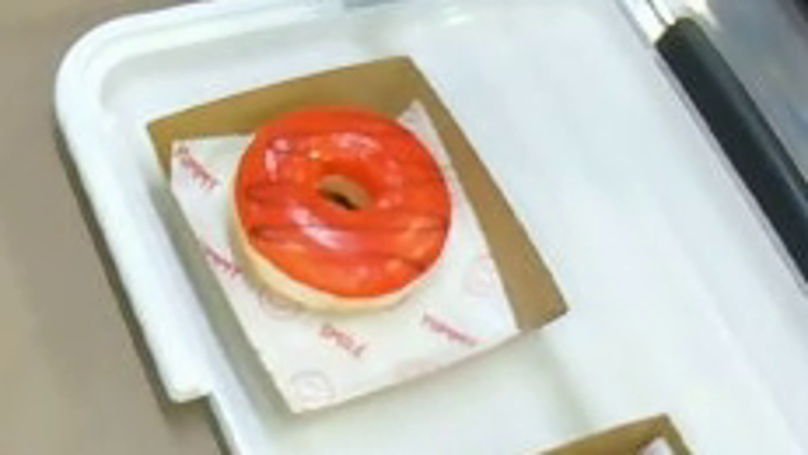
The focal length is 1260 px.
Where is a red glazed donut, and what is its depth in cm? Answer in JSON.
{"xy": [337, 187], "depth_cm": 51.2}
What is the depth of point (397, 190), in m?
0.511
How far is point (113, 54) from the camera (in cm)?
53.1
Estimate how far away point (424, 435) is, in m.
0.497
